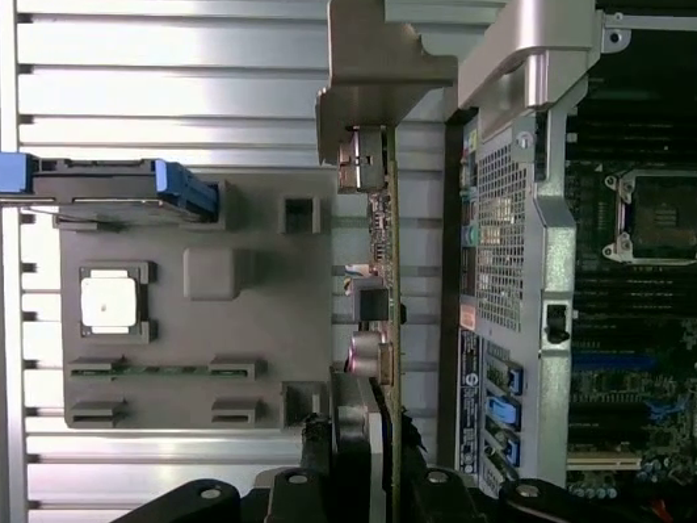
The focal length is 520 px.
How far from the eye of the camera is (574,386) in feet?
1.377

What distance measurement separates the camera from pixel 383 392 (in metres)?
0.136

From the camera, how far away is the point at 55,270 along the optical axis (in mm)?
415

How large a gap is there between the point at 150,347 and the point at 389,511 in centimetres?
34.3

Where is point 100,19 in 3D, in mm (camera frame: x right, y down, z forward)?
(-201, -196, 417)

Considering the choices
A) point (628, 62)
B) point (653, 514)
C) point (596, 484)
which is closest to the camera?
point (628, 62)

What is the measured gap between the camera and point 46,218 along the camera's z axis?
0.414 m

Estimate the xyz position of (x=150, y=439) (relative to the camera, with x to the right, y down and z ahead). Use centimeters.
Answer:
(-16.5, 14.9, 42.0)

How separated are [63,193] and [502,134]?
0.255 m

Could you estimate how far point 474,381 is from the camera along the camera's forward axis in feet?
1.363

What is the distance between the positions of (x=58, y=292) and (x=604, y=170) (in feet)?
1.483

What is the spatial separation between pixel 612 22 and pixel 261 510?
28.0 cm

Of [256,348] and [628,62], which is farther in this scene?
[256,348]

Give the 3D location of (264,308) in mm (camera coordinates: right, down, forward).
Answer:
(-68, 38, 419)

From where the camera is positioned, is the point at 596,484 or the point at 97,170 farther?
the point at 596,484

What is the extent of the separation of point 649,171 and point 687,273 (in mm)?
89

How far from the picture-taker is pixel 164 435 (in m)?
0.420

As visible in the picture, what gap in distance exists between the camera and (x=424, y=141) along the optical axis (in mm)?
428

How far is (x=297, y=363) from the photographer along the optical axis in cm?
42.1

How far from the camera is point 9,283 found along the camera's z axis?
0.412 metres

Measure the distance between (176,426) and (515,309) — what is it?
28.5 cm

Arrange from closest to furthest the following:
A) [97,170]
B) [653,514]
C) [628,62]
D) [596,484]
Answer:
[97,170] → [628,62] → [653,514] → [596,484]

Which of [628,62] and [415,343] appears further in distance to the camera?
[415,343]
